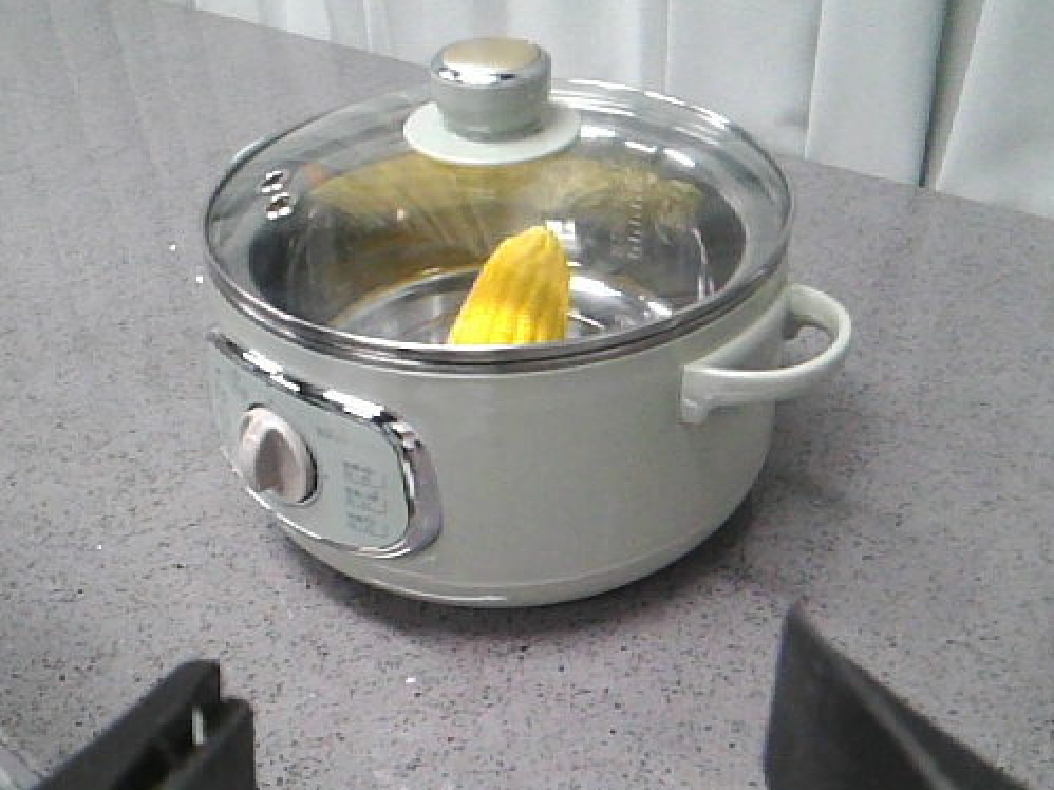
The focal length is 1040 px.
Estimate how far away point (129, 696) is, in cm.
41.2
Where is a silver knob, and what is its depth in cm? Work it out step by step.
Position in the image: (486, 81)
Edge pixels: (431, 88), (548, 88)
Size in pixels = 548 - 431 = 117 px
Actual size ≈ 4.4 cm
Depth = focal length × actual size / size in pixels = 1040 × 4.4 / 117 = 39.1 cm
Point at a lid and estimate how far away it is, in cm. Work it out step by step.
Position in the image: (478, 161)
Edge pixels: (210, 203), (791, 203)
Size in pixels = 791 - 210 = 581 px
Actual size ≈ 23.7 cm
Depth = focal length × actual size / size in pixels = 1040 × 23.7 / 581 = 42.4 cm
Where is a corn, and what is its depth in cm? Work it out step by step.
Position in the image: (516, 303)
Edge pixels: (474, 285), (569, 285)
Size in pixels = 569 - 474 = 95 px
Actual size ≈ 4.4 cm
Depth = focal length × actual size / size in pixels = 1040 × 4.4 / 95 = 48.2 cm
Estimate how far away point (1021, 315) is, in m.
0.592
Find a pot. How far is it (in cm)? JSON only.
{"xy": [497, 476], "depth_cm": 36.4}
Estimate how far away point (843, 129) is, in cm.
72.7
